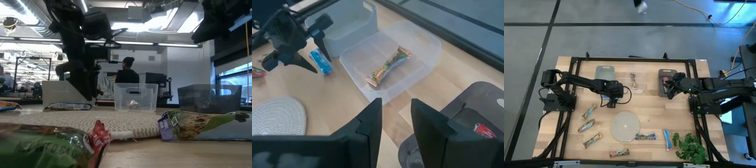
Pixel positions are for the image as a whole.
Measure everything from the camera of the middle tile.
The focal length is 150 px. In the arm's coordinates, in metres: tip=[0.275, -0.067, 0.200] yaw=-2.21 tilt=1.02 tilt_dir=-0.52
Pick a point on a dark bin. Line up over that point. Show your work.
Dark bin: pixel (493, 107)
Going straight down, the gripper lands at: (407, 161)
Error right in the picture ≈ 0.162 m
Error up in the picture ≈ 0.078 m
Picture right, in the arm's axes = (cos(yaw), sin(yaw)) = (cos(-2.21), sin(-2.21)) = (-0.597, -0.803)
Picture up, in the arm's axes = (-sin(yaw), cos(yaw)) = (0.803, -0.597)
Move = error right * picture right + error up * picture up = 0.162 * (-0.597, -0.803) + 0.078 * (0.803, -0.597) = (-0.034, -0.177) m
New position = tip + move = (0.275, -0.067) + (-0.034, -0.177) = (0.241, -0.244) m
Distance to move = sqrt((-0.034)^2 + (-0.177)^2) = 0.180 m
Already lined up (within 0.02 m)? 0.180 >= 0.02, so no
